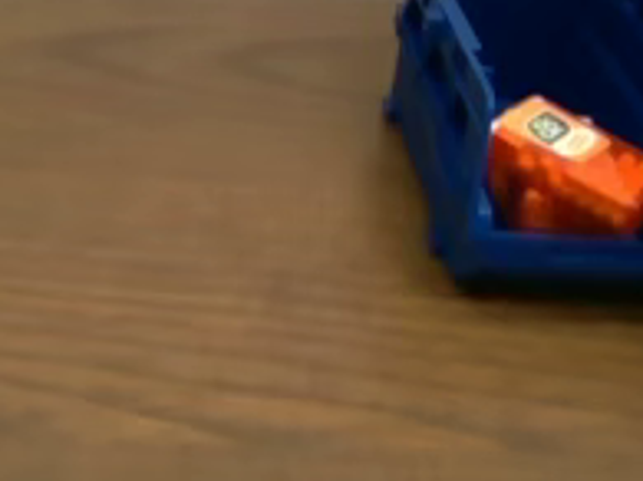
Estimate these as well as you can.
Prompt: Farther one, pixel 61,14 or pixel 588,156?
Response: Pixel 61,14, it's more distant.

